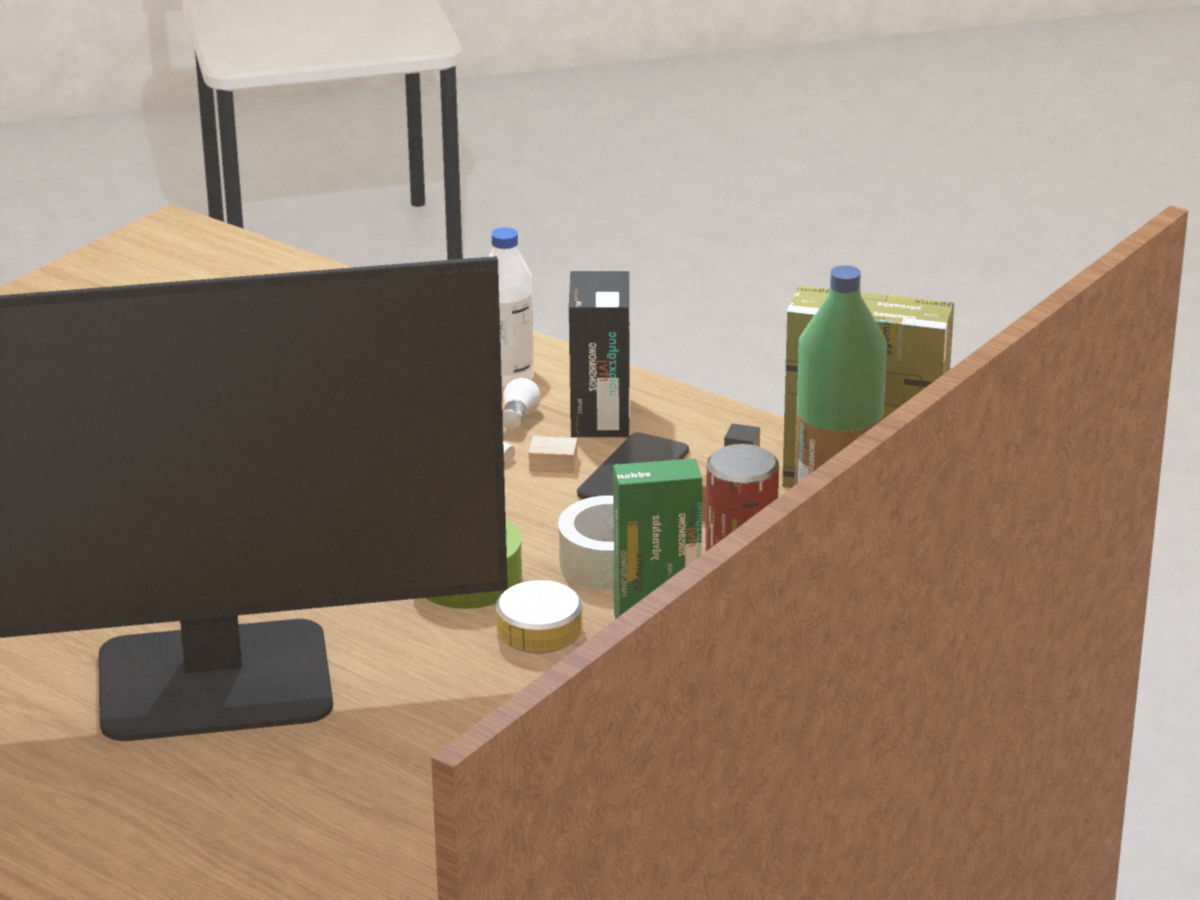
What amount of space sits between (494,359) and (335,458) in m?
0.176

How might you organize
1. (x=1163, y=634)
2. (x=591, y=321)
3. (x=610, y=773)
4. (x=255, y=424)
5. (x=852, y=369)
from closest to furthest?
(x=610, y=773) < (x=255, y=424) < (x=852, y=369) < (x=591, y=321) < (x=1163, y=634)

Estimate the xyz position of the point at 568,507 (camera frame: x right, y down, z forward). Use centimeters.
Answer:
(-3.2, 5.9, 291.5)

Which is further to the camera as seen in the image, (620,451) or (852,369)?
(620,451)

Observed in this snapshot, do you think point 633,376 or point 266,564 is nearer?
point 266,564

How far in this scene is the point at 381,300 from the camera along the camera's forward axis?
255.1 centimetres

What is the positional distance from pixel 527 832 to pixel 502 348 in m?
1.194

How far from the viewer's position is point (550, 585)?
9.222ft

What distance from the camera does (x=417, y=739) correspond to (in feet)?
8.686

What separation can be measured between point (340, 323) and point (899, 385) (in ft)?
2.200

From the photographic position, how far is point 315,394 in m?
2.587

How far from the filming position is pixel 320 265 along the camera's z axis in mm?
3513

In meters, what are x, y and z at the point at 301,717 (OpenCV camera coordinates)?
(-0.281, 0.252, 2.665)

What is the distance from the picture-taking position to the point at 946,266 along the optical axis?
16.705ft

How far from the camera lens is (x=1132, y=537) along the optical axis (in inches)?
113.88

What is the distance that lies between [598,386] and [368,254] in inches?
83.21

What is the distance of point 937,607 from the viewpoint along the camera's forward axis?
2.557m

